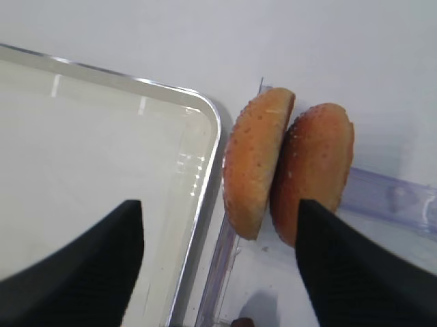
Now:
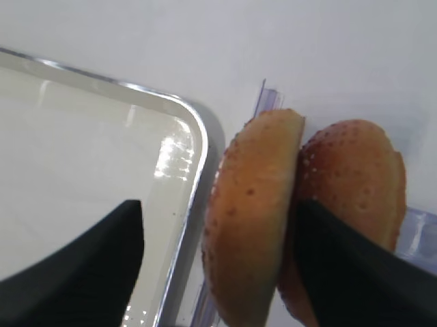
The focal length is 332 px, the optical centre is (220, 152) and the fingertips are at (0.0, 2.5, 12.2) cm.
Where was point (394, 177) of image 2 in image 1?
[346, 137]
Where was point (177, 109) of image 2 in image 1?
[194, 101]
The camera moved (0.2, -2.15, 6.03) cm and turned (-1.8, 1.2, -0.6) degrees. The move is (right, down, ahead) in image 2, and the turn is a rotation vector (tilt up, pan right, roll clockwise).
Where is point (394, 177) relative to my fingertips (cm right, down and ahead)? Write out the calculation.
Same point in image 1: (346, 137)
Lens distortion: small
Corrected for the turn = (346, 137) rotated by (1.8, -1.2, 0.6) degrees = (339, 128)
Parallax in x = 339 - 394 = -55 px
Pixels from centre = 339 - 220 = 119 px
Depth = (focal length × move right - pixels from centre × move ahead) / parallax = (332 × 0.2 - 119 × 6.03) / (-55) = (66.4 - 717.57) / (-55) = -651.17 / (-55) = 11.8 cm
Right of the camera = (x - centre x) × depth / focal length = (394 - 220) × 11.8 / 332 = 6.2 cm
Down from the camera = (y - centre y) × depth / focal length = (177 - 152) × 11.8 / 332 = 0.9 cm
Offset = (right, down, depth) - fingertips = (6.2, 0.9, 11.8) - (0.0, 2.5, 12.2) = (6.2, -1.6, -0.4) cm
Between the fingers? no
